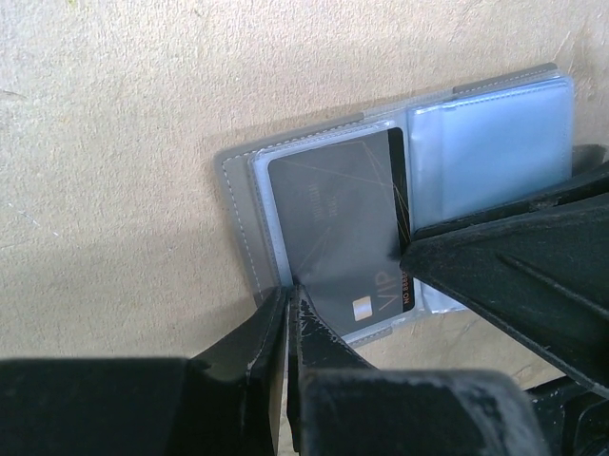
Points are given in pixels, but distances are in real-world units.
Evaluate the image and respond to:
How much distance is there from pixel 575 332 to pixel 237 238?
0.400 ft

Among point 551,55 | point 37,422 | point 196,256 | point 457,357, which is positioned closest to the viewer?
point 37,422

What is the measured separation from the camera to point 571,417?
245 millimetres

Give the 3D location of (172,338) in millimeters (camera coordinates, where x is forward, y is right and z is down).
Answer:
(145, -54, 42)

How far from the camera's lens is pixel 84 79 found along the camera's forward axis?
113 mm

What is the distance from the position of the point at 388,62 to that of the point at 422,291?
9.9 cm

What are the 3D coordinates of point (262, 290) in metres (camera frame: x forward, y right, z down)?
(0.150, -0.019, 0.024)

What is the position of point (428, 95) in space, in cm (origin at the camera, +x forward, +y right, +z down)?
(14.9, 4.8, -5.5)

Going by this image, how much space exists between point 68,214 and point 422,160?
0.429ft

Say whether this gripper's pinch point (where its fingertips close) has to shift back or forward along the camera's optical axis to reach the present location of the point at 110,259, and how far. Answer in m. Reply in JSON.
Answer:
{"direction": "back", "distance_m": 0.018}

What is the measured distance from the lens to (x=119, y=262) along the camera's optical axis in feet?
0.430

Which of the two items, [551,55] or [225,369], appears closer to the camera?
[225,369]

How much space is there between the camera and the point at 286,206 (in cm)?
14.0

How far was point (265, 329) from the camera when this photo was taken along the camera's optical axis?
9.6cm

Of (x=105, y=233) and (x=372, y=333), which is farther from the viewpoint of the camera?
(x=372, y=333)

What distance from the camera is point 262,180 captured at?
0.134 meters

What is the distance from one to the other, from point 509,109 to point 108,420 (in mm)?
166

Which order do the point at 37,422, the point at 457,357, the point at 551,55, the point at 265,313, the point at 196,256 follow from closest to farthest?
the point at 37,422, the point at 265,313, the point at 196,256, the point at 551,55, the point at 457,357

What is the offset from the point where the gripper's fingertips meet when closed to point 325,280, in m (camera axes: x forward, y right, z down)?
(0.006, 0.015, -0.004)

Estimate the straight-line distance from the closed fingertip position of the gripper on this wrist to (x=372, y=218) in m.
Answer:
0.045

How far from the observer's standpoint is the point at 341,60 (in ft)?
0.449

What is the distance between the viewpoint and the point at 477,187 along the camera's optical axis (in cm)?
15.5

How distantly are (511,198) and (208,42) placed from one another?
13.5 centimetres

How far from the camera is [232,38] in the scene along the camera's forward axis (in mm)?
123

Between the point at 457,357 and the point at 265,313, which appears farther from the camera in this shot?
the point at 457,357

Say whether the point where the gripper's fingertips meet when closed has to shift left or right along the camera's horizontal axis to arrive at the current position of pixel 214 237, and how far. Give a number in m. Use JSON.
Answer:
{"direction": "left", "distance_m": 0.028}

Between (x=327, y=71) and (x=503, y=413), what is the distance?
5.11 inches
